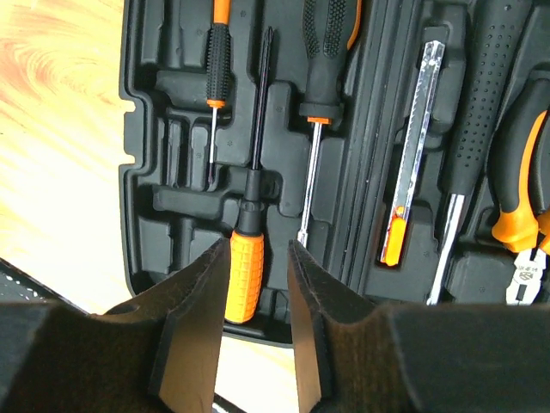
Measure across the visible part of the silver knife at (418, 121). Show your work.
Actual size ~ 12.6 cm
Endpoints: (388, 265), (435, 41)
Size in the image = sqrt((435 - 388)**2 + (265 - 41)**2) = 229 px
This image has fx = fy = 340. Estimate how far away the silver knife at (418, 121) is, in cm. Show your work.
Depth = focal length * actual size / size in the image = 340 * 12.6 / 229 = 18.7 cm
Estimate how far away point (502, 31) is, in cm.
17.0
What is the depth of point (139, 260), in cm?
23.3
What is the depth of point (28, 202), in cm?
26.9
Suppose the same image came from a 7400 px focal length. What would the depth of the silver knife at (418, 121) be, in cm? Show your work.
Depth = focal length * actual size / size in the image = 7400 * 12.6 / 229 = 407.2 cm
